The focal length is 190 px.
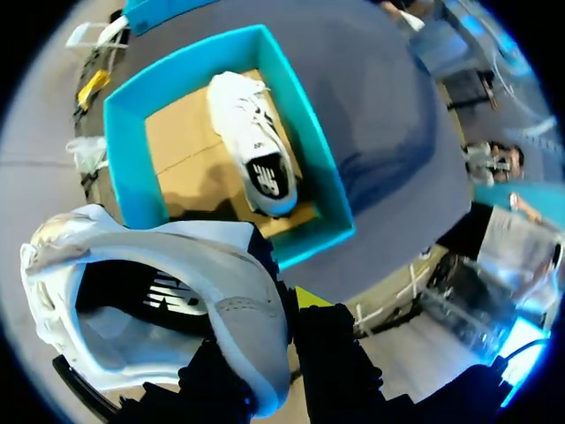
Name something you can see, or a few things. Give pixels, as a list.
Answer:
- white shoe (158, 291)

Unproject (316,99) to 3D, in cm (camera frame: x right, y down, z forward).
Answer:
(7.8, -25.4, 34.5)

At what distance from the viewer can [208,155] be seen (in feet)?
1.08

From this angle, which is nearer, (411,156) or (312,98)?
(312,98)

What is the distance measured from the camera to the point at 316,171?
28.0cm

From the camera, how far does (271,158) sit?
11.92 inches

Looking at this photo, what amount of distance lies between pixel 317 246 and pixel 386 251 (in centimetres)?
28.6

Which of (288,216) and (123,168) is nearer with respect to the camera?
(123,168)

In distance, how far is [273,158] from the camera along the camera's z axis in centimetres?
30.2

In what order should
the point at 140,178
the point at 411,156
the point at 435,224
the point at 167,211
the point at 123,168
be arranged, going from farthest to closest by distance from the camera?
the point at 435,224 > the point at 411,156 > the point at 167,211 > the point at 140,178 > the point at 123,168

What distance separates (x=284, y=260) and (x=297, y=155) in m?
0.20

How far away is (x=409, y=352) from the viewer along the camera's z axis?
0.91m

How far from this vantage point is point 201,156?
1.077ft

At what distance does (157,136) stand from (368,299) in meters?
1.70

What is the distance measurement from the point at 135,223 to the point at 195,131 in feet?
0.70

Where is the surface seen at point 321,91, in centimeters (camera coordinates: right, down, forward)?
(9.1, -27.9, 34.4)

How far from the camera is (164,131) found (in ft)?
1.01

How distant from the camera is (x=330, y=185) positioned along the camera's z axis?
0.25m
